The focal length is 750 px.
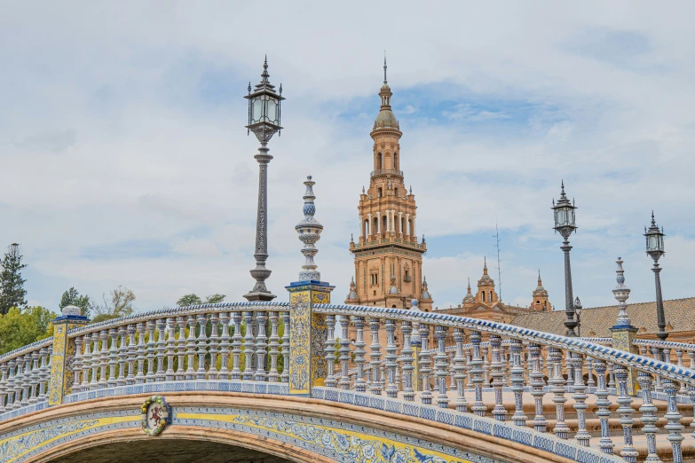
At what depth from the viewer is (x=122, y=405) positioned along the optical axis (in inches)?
384

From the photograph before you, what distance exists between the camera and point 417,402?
22.2 ft

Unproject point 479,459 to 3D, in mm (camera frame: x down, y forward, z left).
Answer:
(1847, 6121, -1073)

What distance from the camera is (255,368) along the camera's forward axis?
9055 millimetres

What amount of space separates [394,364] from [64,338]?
19.5ft

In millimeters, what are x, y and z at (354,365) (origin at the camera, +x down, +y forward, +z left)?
(3632, 20375, -192)

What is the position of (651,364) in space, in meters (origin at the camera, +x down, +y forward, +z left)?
(0.92, 5.24, -2.12)

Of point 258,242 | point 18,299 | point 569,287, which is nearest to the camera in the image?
point 258,242

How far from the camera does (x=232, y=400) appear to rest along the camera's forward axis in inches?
332

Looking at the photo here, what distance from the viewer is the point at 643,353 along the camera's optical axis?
1566 cm

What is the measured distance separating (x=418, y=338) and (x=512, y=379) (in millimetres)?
5073

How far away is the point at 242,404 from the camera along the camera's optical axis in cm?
831

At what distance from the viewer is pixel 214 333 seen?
29.0 feet

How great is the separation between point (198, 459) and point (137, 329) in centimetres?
324

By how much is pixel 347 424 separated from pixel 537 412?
2.13 m

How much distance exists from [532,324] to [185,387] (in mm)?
66294

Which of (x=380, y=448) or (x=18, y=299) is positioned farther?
(x=18, y=299)

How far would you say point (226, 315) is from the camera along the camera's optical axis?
8.71 meters

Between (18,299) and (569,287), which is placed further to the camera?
(18,299)

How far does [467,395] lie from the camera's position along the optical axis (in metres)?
10.1

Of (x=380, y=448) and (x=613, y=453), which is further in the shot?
(x=380, y=448)

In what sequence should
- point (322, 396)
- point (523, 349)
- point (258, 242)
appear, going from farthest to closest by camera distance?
1. point (258, 242)
2. point (322, 396)
3. point (523, 349)

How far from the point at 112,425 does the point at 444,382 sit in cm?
539
